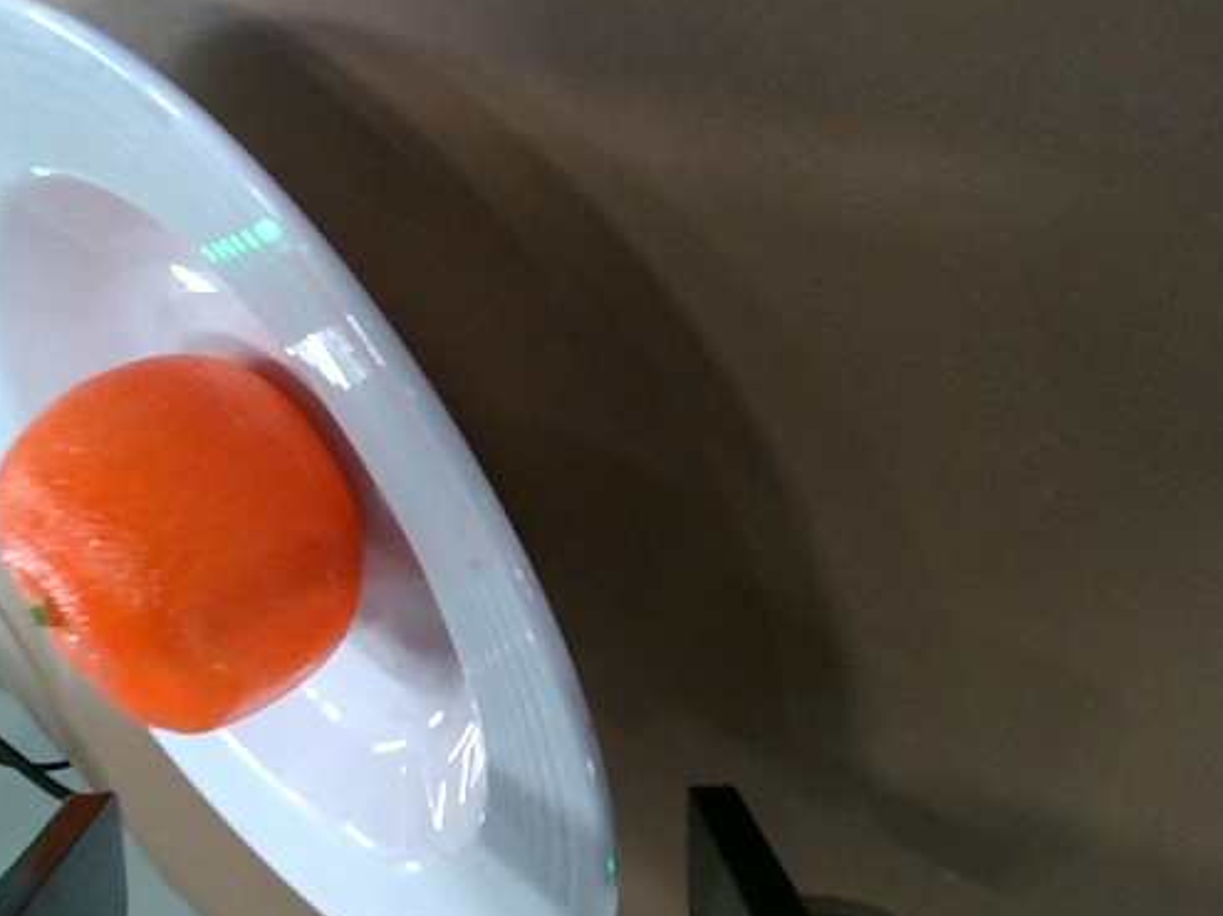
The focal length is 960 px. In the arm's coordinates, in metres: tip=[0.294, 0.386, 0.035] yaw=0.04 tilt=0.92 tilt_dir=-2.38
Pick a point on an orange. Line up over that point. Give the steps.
Orange: pixel (177, 511)
Spot straight below the gripper: (472, 745)
Offset right in the picture ≈ -0.050 m
Offset up in the picture ≈ 0.039 m
Picture right, in the arm's axes = (cos(yaw), sin(yaw)) = (cos(0.04), sin(0.04)) = (0.999, 0.040)
Picture up, in the arm's axes = (-sin(yaw), cos(yaw)) = (-0.040, 0.999)
Move = offset right × picture right + offset up × picture up = -0.050 × (0.999, 0.040) + 0.039 × (-0.040, 0.999) = (-0.052, 0.037) m
New position = tip + move = (0.294, 0.386) + (-0.052, 0.037) = (0.242, 0.423) m
Length of the move = √((-0.052)² + 0.037²) = 0.064 m
Lined up before moving (within 0.02 m)? 0.064 ≥ 0.02, so no
